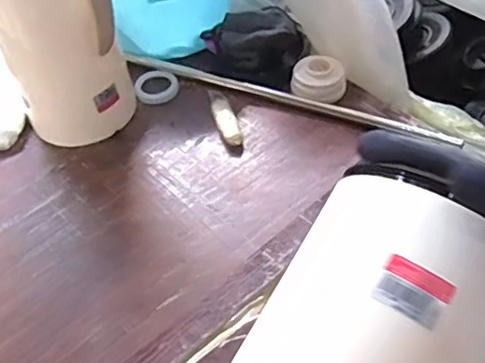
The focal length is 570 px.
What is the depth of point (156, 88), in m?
0.73
